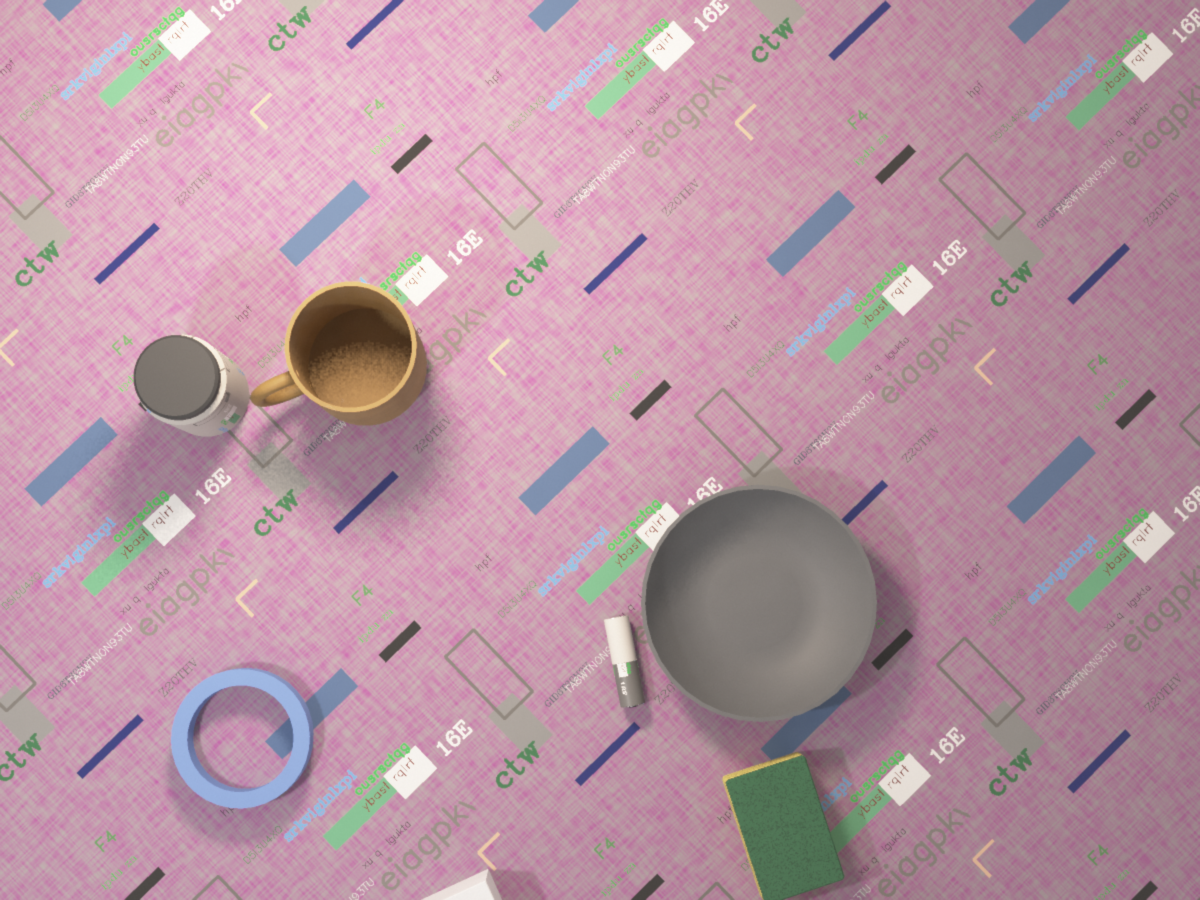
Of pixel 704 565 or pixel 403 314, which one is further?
pixel 704 565

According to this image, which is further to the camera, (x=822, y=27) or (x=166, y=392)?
(x=822, y=27)

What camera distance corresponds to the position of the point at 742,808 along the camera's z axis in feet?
4.638

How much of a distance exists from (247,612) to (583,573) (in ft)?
0.812

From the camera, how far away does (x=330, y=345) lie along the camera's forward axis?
4.793 ft

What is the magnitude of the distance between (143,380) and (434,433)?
0.752 ft

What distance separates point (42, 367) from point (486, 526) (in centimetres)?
34.7

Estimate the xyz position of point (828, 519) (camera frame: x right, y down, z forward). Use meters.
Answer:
(0.165, 0.050, 1.431)

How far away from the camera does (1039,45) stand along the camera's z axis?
149.4cm

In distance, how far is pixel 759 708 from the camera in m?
1.425

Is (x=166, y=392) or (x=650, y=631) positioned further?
(x=650, y=631)

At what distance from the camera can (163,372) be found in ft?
4.369

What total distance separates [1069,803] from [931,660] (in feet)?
0.476

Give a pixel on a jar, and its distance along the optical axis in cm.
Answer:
(191, 385), 133.1 cm

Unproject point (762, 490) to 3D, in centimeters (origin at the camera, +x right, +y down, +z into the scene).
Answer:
(11.7, 2.9, 142.8)

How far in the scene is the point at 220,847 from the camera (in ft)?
4.716

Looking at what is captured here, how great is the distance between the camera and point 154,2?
1.480 m

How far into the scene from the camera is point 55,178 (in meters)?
1.469
